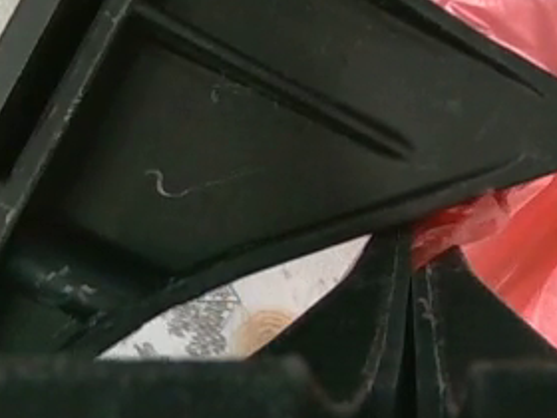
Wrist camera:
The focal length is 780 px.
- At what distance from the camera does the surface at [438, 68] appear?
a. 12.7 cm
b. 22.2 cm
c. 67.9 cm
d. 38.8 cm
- a
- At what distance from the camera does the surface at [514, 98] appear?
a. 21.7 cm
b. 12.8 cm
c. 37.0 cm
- b
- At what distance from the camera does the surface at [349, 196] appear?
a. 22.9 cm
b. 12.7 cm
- b
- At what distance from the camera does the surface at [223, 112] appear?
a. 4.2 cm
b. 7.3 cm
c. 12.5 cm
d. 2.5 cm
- c
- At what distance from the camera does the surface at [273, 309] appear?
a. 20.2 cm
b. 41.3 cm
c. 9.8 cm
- b
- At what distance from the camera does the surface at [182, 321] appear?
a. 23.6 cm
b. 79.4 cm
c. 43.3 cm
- c
